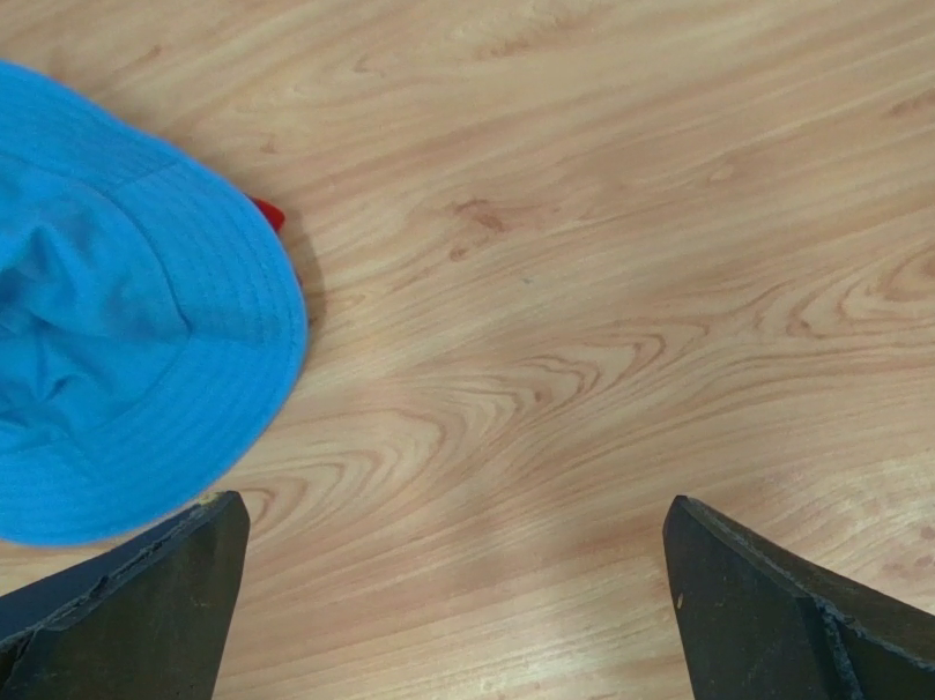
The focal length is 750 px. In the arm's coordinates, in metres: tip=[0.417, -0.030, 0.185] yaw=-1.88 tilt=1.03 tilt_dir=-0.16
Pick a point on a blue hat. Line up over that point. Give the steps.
Blue hat: at (9, 304)
Where the gripper would land: (556, 525)
Error right in the image: about -0.202 m
Error up in the image: about 0.083 m
Image right, in the arm's axes = (cos(yaw), sin(yaw)) = (cos(-1.88), sin(-1.88)) = (-0.304, -0.953)
Image up, in the arm's axes = (-sin(yaw), cos(yaw)) = (0.953, -0.304)
Move = error right * image right + error up * image up = -0.202 * (-0.304, -0.953) + 0.083 * (0.953, -0.304) = (0.141, 0.167) m
New position = tip + move = (0.417, -0.030) + (0.141, 0.167) = (0.558, 0.137) m
Length of the move = sqrt(0.141^2 + 0.167^2) = 0.219 m
Lined up already (within 0.02 m)? 0.219 >= 0.02, so no
